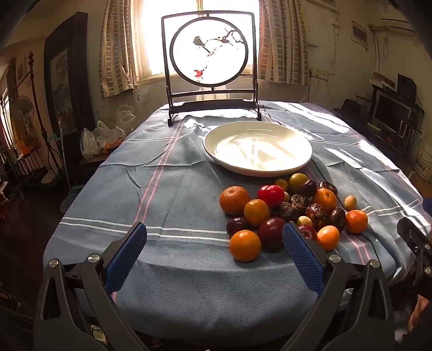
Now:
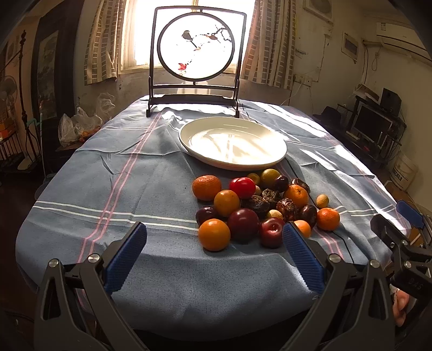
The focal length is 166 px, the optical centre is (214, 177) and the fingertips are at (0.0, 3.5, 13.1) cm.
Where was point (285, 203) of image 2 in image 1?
[314, 209]
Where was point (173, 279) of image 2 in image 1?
[205, 292]
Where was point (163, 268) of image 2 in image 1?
[195, 281]
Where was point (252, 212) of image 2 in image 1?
[282, 220]
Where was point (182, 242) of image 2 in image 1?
[213, 254]
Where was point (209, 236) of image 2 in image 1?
[240, 247]
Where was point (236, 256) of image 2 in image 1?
[267, 266]
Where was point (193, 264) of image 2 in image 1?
[225, 276]
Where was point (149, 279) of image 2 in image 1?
[181, 292]
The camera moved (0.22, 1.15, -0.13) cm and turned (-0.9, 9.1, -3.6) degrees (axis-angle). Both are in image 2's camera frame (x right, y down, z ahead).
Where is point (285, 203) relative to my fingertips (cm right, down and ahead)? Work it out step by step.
Match in image 1: (314, 209)
Lens distortion: too large to triangulate
Depth by eye ≈ 21.7 cm
Right of the camera ≈ 10.0 cm
Down from the camera ≈ 3.8 cm
Offset = (right, down, depth) - fingertips = (10.0, 3.8, 21.7) - (0.0, 3.5, 13.1) = (10.0, 0.3, 8.6) cm
If I closed now, would that point be between the fingertips? no
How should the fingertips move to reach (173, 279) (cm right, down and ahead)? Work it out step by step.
Match in image 1: (205, 292)
Lens distortion: too large to triangulate
Depth by eye ≈ 14.4 cm
Right of the camera ≈ -4.2 cm
Down from the camera ≈ 10.6 cm
Offset = (right, down, depth) - fingertips = (-4.2, 10.6, 14.4) - (0.0, 3.5, 13.1) = (-4.2, 7.1, 1.3) cm
If I closed now, would that point be between the fingertips? no
